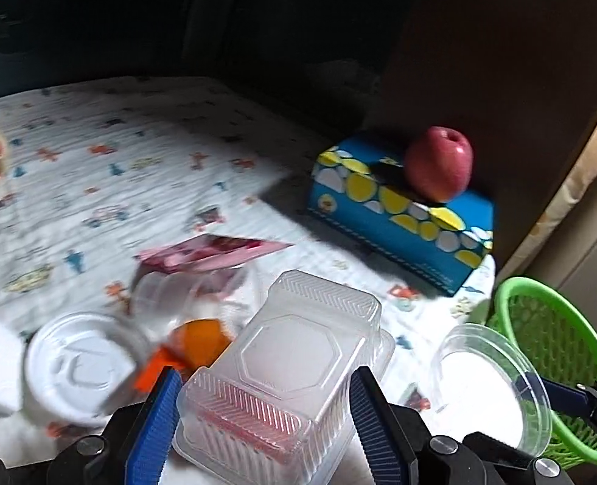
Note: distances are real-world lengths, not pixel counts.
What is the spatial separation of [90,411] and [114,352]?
52 mm

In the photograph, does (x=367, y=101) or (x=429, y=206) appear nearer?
(x=429, y=206)

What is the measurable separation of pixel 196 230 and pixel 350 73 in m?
0.472

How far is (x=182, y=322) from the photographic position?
294mm

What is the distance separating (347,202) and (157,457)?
0.392m

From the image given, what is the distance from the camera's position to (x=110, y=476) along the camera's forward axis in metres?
0.058

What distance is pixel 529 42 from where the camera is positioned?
386 millimetres

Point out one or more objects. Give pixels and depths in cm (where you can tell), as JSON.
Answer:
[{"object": "pink packet", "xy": [203, 252]}, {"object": "white round lid", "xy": [78, 366], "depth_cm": 22.4}, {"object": "clear plastic clamshell box", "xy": [285, 383]}]

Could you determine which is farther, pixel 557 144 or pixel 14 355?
pixel 557 144

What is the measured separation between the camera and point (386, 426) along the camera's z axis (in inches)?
3.26

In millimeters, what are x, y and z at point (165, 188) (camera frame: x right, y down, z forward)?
(-159, -68, 430)

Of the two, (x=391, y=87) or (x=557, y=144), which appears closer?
(x=557, y=144)

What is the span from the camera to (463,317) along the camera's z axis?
1.320ft

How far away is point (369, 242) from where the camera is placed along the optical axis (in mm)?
458

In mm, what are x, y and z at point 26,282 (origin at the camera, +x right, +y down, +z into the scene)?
(-236, 29, 263)

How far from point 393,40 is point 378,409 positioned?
66.5 cm

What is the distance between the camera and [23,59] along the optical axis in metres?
0.448

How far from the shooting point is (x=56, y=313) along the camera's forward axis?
25.4 cm
